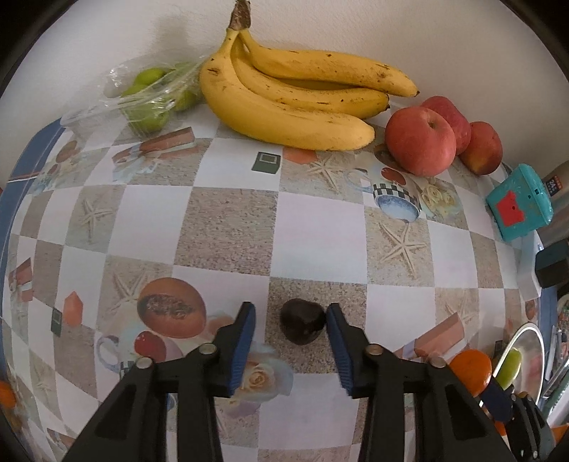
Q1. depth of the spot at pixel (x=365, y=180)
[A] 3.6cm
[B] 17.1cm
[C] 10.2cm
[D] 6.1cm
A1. [B] 17.1cm

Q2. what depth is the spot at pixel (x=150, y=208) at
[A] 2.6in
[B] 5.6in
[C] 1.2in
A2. [B] 5.6in

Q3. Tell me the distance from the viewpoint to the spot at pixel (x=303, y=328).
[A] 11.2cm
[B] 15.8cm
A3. [A] 11.2cm

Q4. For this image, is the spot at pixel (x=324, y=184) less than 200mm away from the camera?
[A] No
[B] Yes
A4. [B] Yes

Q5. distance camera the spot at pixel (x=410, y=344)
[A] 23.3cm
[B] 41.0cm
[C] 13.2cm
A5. [C] 13.2cm

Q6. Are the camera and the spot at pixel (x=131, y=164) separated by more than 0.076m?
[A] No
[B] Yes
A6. [B] Yes

